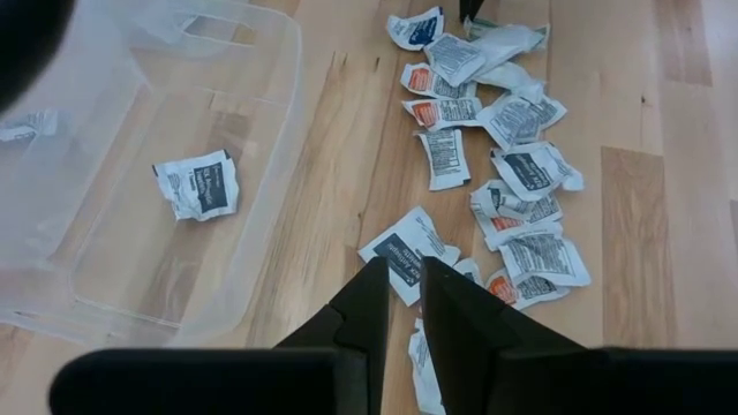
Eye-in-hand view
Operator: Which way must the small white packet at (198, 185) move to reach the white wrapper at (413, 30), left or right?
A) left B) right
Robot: B) right
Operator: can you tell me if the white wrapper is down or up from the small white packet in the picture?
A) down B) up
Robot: B) up
